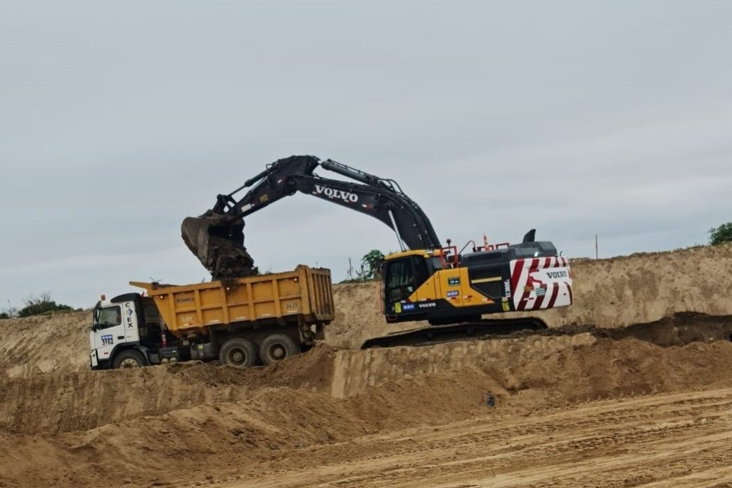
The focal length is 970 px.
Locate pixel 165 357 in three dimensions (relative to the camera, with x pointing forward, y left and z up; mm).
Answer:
(24446, 5057, -2856)

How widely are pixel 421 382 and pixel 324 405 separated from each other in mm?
2194

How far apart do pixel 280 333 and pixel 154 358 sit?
3424mm

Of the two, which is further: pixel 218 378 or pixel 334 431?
pixel 218 378

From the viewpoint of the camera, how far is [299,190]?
24998mm

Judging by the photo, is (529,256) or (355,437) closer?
(355,437)

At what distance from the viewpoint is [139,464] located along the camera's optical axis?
41.8 feet

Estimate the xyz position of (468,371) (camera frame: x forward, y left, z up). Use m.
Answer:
(18.21, -1.93, -2.39)

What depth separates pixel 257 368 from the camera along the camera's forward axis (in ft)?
74.8

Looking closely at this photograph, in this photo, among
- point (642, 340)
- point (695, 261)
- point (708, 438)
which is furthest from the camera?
point (695, 261)

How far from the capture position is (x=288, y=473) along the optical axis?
1163 cm

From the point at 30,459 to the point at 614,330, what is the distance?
587 inches

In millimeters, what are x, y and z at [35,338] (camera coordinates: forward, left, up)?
(38700, 13206, -3775)

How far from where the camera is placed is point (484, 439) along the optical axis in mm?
12963

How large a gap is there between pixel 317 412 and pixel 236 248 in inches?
386

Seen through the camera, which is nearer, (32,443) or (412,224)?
(32,443)

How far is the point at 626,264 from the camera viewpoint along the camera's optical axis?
1322 inches

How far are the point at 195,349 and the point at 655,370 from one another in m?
11.6

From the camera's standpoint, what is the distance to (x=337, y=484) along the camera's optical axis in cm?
1041

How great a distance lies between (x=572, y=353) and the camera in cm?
1860

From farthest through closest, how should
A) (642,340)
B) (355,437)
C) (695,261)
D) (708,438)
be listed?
(695,261), (642,340), (355,437), (708,438)

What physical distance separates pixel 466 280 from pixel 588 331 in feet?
10.0

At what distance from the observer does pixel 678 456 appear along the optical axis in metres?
10.3
